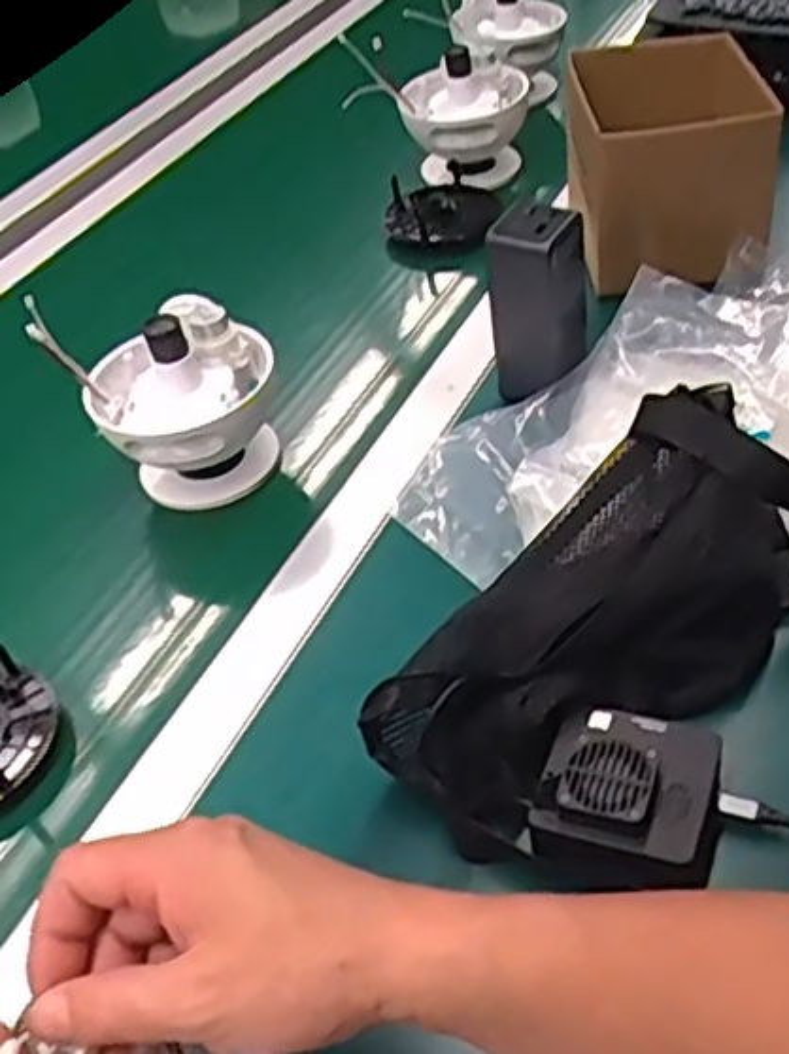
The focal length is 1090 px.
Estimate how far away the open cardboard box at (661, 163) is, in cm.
81.1
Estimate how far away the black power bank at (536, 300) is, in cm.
70.1
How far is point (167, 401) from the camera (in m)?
0.641
